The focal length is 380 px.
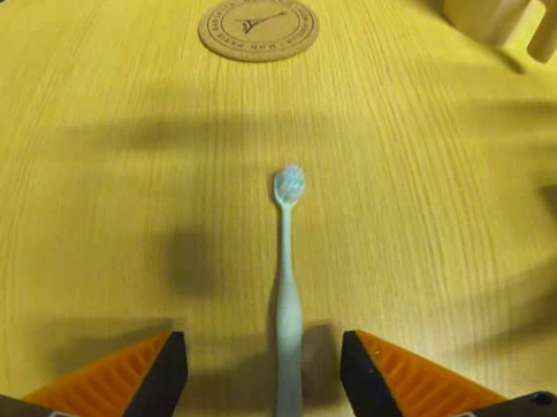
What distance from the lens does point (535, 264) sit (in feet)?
0.53

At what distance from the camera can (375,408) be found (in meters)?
0.10

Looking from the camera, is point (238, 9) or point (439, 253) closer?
point (439, 253)

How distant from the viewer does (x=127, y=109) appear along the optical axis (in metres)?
0.21

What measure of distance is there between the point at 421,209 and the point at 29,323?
21.2 cm

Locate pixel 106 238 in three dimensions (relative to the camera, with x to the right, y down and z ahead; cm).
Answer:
(-8.6, 1.9, 17.1)

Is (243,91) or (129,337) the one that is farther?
(243,91)

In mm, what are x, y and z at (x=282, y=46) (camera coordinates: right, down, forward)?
(4, -126, 230)

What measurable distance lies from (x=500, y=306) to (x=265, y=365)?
117 millimetres

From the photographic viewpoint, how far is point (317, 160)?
0.19m

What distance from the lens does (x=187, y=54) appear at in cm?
23.0

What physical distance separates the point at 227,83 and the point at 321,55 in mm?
68

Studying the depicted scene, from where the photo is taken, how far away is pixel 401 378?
0.344ft

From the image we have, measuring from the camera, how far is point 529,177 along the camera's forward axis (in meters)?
0.18

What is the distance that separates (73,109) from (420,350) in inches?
10.11

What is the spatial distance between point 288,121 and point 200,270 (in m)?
0.10

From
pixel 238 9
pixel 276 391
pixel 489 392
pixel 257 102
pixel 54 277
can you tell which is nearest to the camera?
pixel 489 392

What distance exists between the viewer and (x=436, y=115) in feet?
0.67

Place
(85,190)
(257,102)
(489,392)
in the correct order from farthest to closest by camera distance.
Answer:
(257,102)
(85,190)
(489,392)

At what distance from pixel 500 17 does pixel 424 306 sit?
245 mm

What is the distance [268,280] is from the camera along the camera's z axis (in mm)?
163

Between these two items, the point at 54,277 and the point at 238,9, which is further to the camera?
the point at 238,9

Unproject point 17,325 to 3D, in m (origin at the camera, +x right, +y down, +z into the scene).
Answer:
(-0.133, 0.073, 0.148)
